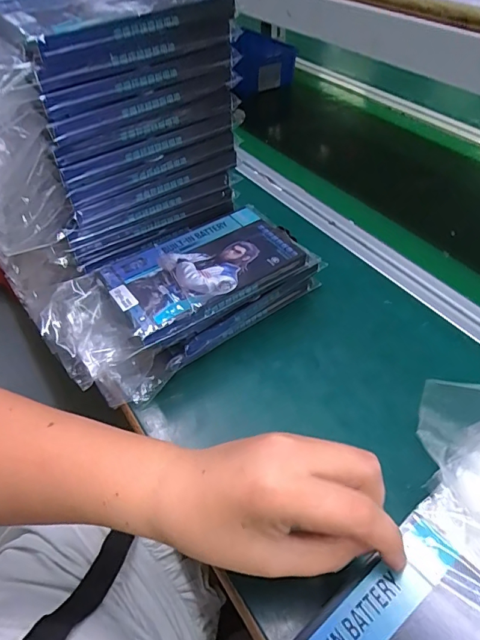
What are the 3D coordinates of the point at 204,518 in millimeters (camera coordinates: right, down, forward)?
(-17, 97, 213)

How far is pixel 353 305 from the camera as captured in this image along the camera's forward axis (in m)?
0.438

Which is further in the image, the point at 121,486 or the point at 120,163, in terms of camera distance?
the point at 120,163

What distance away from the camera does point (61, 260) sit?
1.264 feet

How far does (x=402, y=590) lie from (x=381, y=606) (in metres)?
0.013

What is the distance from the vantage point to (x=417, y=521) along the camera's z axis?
23.0 centimetres

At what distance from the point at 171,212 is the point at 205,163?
0.055 m

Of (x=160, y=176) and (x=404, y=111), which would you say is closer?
(x=160, y=176)

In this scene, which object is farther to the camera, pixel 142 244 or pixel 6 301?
pixel 6 301

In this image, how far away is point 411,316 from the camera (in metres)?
0.427

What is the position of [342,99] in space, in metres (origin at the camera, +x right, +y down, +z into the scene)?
(0.187, -0.402, 0.793)

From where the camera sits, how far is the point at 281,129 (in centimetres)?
90.9

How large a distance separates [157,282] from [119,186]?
86 mm

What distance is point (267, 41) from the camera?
90.4cm

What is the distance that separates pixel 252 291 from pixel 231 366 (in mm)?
73

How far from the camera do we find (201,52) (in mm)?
354

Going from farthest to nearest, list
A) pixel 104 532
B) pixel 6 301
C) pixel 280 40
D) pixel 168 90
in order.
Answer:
pixel 6 301 → pixel 280 40 → pixel 104 532 → pixel 168 90

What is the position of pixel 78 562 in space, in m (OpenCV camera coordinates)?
(-0.138, 0.207, 0.373)

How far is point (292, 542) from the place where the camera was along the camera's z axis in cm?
21.6

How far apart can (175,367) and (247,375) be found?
0.064m

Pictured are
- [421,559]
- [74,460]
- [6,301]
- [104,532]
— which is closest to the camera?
[421,559]

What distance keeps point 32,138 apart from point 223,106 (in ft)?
0.534

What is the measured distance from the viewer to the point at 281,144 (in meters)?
0.953
